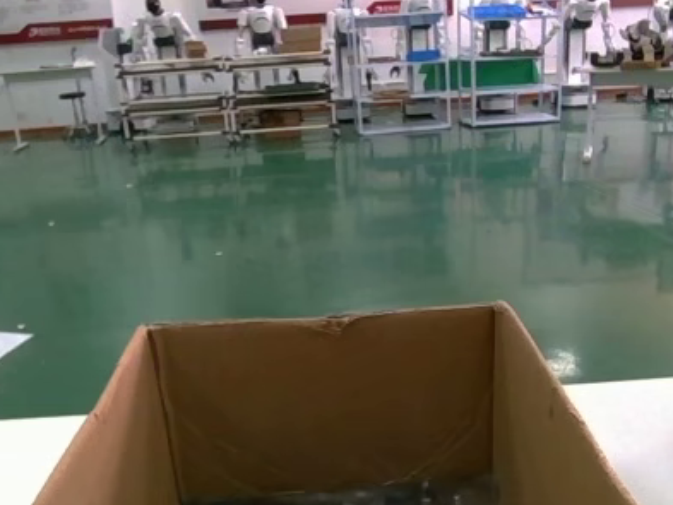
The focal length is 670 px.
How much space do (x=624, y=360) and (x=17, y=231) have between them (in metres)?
3.40

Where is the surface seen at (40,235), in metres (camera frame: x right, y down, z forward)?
(-1.724, -0.099, 3.914)

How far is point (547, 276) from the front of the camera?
2.93 metres

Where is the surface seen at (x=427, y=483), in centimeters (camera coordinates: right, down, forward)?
(6.5, 16.7, 48.2)

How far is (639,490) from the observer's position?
496mm

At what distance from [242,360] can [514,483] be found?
192mm

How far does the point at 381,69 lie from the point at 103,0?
8.724 ft

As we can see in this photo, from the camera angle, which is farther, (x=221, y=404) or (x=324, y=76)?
(x=324, y=76)

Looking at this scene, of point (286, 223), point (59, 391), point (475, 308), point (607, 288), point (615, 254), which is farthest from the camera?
point (286, 223)

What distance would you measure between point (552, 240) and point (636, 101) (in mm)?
4330

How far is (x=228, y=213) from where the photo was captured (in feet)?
13.48

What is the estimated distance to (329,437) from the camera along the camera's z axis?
1.546 feet

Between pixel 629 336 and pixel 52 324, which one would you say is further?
pixel 52 324

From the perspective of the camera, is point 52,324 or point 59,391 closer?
point 59,391

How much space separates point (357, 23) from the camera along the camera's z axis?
5.93m

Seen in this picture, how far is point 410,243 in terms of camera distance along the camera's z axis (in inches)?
134.41

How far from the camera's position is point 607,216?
3.65 metres

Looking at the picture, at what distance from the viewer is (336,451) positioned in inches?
18.70

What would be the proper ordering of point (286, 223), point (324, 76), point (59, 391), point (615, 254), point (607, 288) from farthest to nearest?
point (324, 76) > point (286, 223) > point (615, 254) > point (607, 288) > point (59, 391)

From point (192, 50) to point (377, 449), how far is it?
609.5cm

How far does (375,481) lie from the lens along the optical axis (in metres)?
0.48

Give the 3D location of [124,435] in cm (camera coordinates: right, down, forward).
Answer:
(-12.2, 10.5, 38.5)

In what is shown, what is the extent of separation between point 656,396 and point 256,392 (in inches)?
14.96
